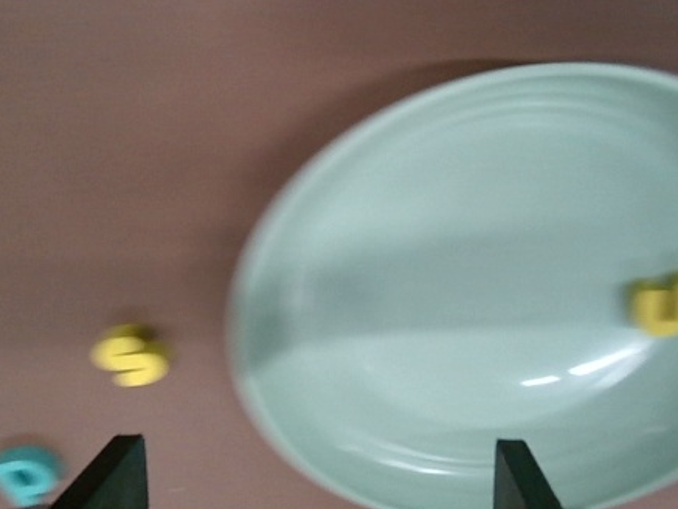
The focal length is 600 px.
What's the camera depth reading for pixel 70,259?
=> Around 21.7 cm
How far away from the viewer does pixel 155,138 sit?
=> Around 19.1 cm
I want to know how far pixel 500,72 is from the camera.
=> Around 15.6 cm
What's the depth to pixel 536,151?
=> Around 18.5 cm
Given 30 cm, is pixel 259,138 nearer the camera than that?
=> Yes
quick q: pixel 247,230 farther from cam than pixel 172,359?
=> No
